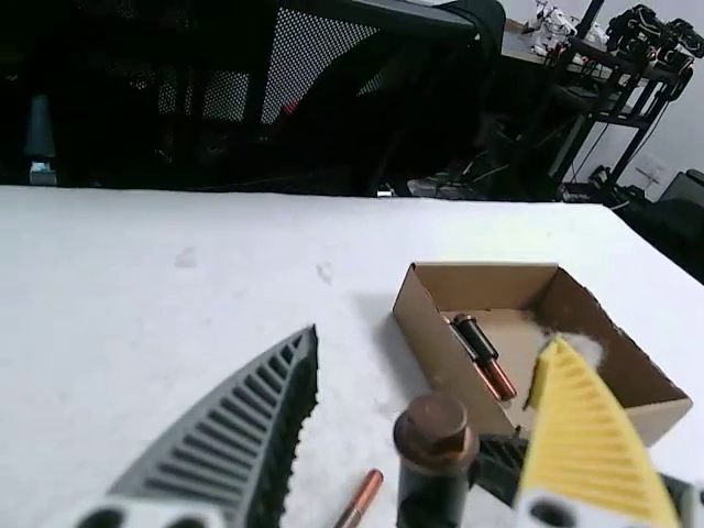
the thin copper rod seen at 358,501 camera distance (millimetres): 256
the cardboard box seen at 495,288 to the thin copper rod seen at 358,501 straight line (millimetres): 221
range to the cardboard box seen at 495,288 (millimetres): 415
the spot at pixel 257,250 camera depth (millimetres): 413
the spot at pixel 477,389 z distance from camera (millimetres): 297
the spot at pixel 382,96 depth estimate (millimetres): 627
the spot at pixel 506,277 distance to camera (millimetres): 411
